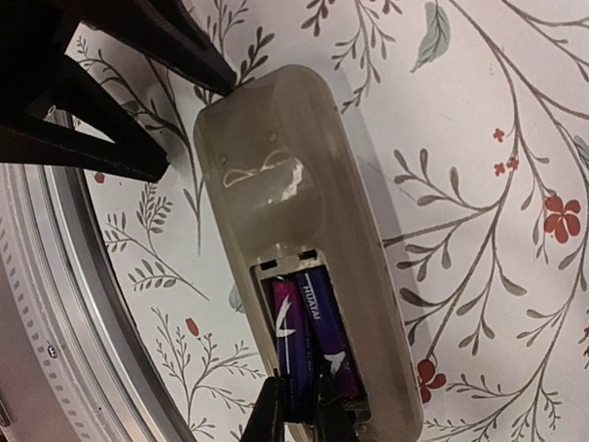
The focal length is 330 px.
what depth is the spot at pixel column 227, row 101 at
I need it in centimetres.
9.5cm
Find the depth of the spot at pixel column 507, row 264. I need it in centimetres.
9.0cm
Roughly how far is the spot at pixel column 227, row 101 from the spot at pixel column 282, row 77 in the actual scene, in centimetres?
1.9cm
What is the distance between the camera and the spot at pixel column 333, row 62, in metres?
0.102m
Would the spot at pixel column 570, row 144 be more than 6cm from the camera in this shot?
Yes
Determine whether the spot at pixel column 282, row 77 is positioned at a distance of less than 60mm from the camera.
No
